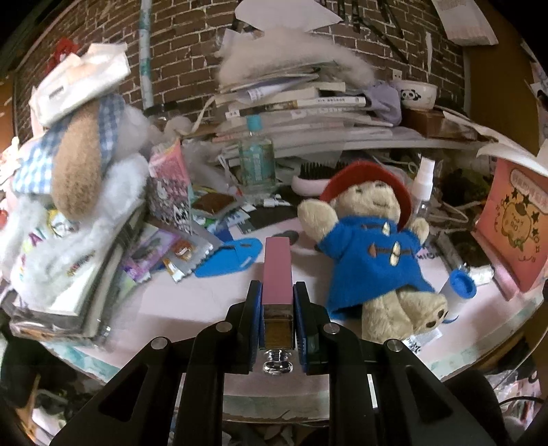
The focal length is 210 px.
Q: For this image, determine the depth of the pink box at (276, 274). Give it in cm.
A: 11 cm
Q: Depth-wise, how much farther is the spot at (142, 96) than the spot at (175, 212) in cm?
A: 24 cm
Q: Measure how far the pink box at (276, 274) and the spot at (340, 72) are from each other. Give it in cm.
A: 50 cm
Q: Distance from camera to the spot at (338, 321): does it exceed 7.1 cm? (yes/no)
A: yes
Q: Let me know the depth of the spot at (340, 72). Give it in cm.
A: 37 cm
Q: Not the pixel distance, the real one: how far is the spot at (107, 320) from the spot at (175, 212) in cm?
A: 13 cm
